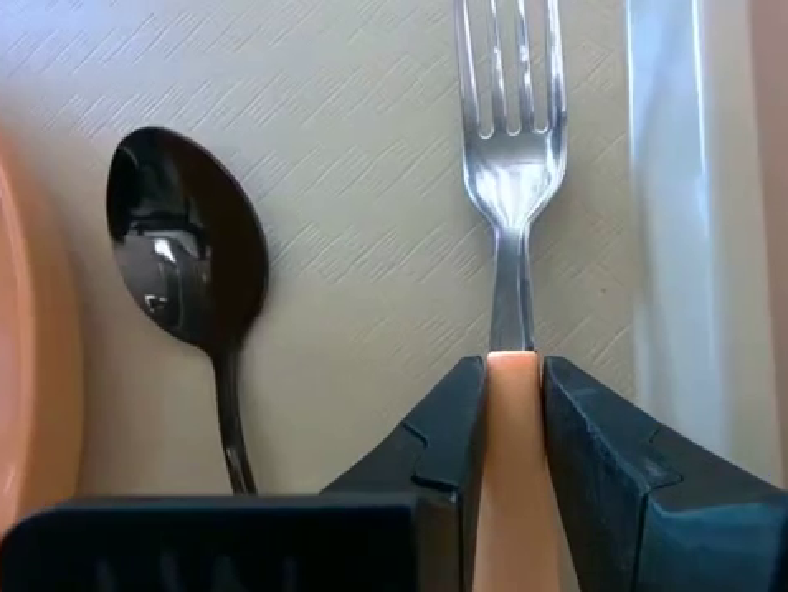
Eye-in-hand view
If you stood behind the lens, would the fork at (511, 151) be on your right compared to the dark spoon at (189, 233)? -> yes
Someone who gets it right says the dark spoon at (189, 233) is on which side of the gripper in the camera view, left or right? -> left
